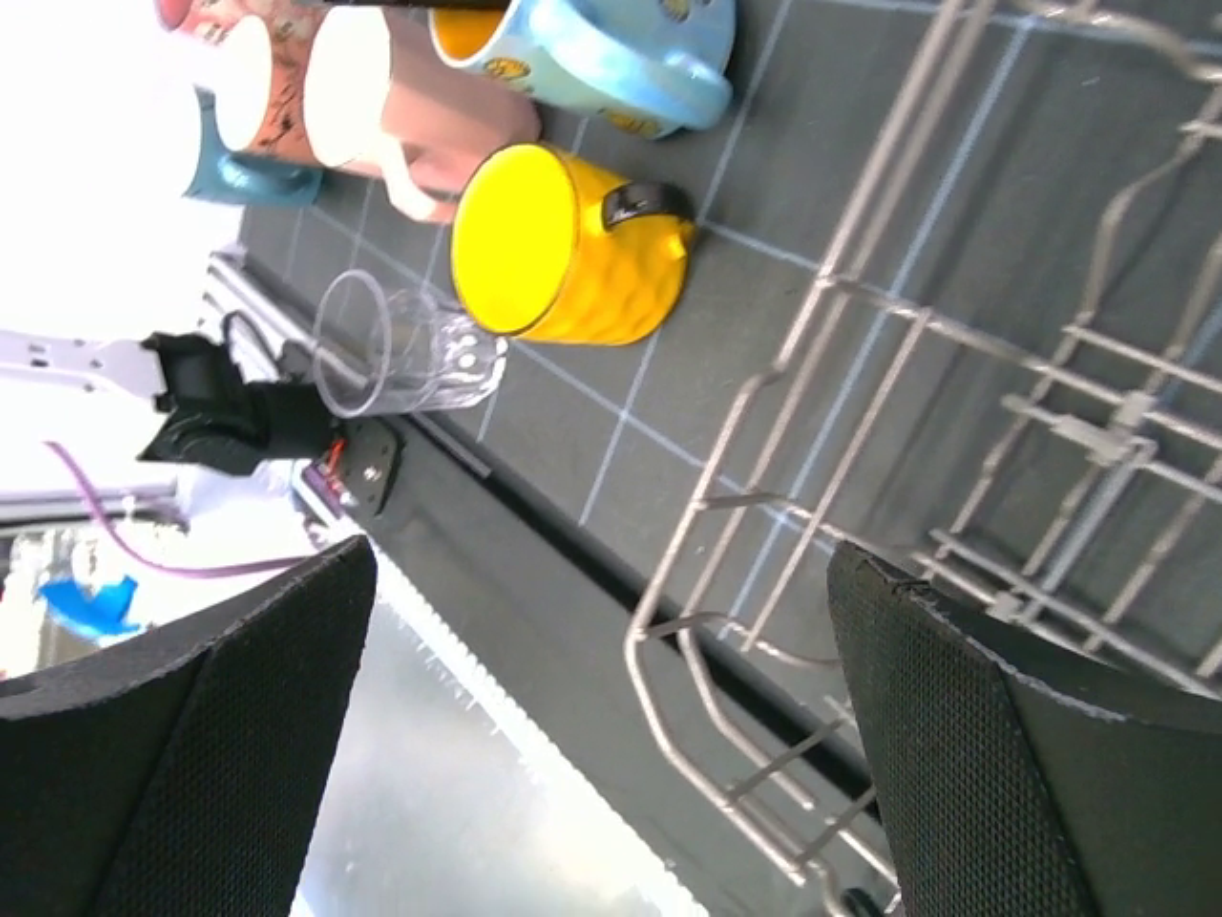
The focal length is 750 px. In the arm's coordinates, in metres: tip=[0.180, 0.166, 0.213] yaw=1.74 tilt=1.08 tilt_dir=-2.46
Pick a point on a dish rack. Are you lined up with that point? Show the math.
Dish rack: pixel (1127, 438)
Spot straight below the gripper: (944, 504)
Error right in the image ≈ 0.062 m
Error up in the image ≈ 0.026 m
Image right, in the arm's axes = (cos(yaw), sin(yaw)) = (cos(1.74), sin(1.74)) = (-0.168, 0.986)
Image up, in the arm's axes = (-sin(yaw), cos(yaw)) = (-0.986, -0.168)
Move = error right · image right + error up · image up = 0.062 · (-0.168, 0.986) + 0.026 · (-0.986, -0.168) = (-0.036, 0.057) m
New position = tip + move = (0.180, 0.166) + (-0.036, 0.057) = (0.144, 0.223) m
Length of the move = √((-0.036)² + 0.057²) = 0.067 m
Lined up (within 0.02 m)? 0.067 ≥ 0.02, so no
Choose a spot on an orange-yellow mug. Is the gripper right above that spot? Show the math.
Orange-yellow mug: pixel (569, 249)
Spot straight below the gripper: (944, 504)
Error right in the image ≈ -0.124 m
Error up in the image ≈ 0.105 m
Image right, in the arm's axes = (cos(yaw), sin(yaw)) = (cos(1.74), sin(1.74)) = (-0.168, 0.986)
Image up, in the arm's axes = (-sin(yaw), cos(yaw)) = (-0.986, -0.168)
Move = error right · image right + error up · image up = -0.124 · (-0.168, 0.986) + 0.105 · (-0.986, -0.168) = (-0.083, -0.140) m
New position = tip + move = (0.180, 0.166) + (-0.083, -0.140) = (0.097, 0.026) m
Length of the move = √((-0.083)² + (-0.140)²) = 0.163 m
Lined up (within 0.02 m)? 0.163 ≥ 0.02, so no
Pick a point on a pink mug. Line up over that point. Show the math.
Pink mug: pixel (401, 119)
Spot straight below the gripper: (944, 504)
Error right in the image ≈ -0.223 m
Error up in the image ≈ 0.184 m
Image right, in the arm's axes = (cos(yaw), sin(yaw)) = (cos(1.74), sin(1.74)) = (-0.168, 0.986)
Image up, in the arm's axes = (-sin(yaw), cos(yaw)) = (-0.986, -0.168)
Move = error right · image right + error up · image up = -0.223 · (-0.168, 0.986) + 0.184 · (-0.986, -0.168) = (-0.144, -0.251) m
New position = tip + move = (0.180, 0.166) + (-0.144, -0.251) = (0.036, -0.085) m
Length of the move = √((-0.144)² + (-0.251)²) = 0.289 m
Lined up already (within 0.02 m)? 0.289 ≥ 0.02, so no
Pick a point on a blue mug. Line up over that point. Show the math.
Blue mug: pixel (631, 62)
Spot straight below the gripper: (944, 504)
Error right in the image ≈ -0.084 m
Error up in the image ≈ 0.169 m
Image right, in the arm's axes = (cos(yaw), sin(yaw)) = (cos(1.74), sin(1.74)) = (-0.168, 0.986)
Image up, in the arm's axes = (-sin(yaw), cos(yaw)) = (-0.986, -0.168)
Move = error right · image right + error up · image up = -0.084 · (-0.168, 0.986) + 0.169 · (-0.986, -0.168) = (-0.153, -0.111) m
New position = tip + move = (0.180, 0.166) + (-0.153, -0.111) = (0.027, 0.055) m
Length of the move = √((-0.153)² + (-0.111)²) = 0.189 m
Lined up already (within 0.02 m)? 0.189 ≥ 0.02, so no
